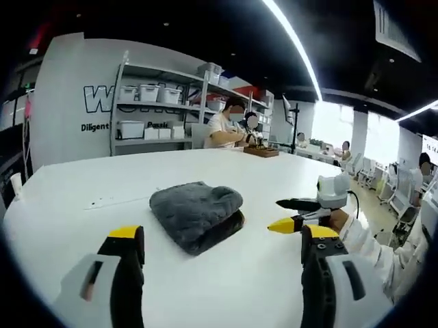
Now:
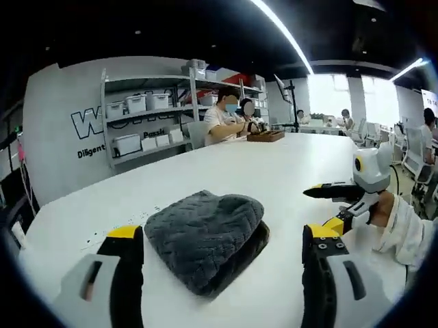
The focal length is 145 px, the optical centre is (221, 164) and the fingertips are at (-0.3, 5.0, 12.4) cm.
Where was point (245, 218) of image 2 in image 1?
[229, 202]
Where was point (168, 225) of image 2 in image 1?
[172, 198]
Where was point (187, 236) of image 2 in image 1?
[186, 206]
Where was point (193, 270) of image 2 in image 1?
[187, 228]
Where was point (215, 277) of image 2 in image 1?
[202, 236]
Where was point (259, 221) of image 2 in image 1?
[237, 208]
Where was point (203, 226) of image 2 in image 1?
[198, 202]
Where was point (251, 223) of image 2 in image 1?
[232, 207]
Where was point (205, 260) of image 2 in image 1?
[198, 222]
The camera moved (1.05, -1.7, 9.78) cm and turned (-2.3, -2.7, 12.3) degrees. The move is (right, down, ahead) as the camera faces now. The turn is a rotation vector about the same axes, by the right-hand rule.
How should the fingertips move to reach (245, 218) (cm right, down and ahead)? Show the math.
Same point in image 1: (229, 202)
Lens distortion: too large to triangulate
Depth ≈ 19.6 cm
Right of the camera ≈ 3.4 cm
Down from the camera ≈ 7.8 cm
From the fingertips = (right, down, depth) - fingertips = (3.4, 7.8, 19.6) - (-0.3, 5.0, 12.4) = (3.7, 2.8, 7.2) cm
Between the fingers? no
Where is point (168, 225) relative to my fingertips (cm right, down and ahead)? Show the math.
Same point in image 1: (172, 198)
Lens distortion: too large to triangulate
Depth ≈ 21.2 cm
Right of the camera ≈ -8.8 cm
Down from the camera ≈ 10.1 cm
From the fingertips = (right, down, depth) - fingertips = (-8.8, 10.1, 21.2) - (-0.3, 5.0, 12.4) = (-8.5, 5.1, 8.8) cm
Between the fingers? no
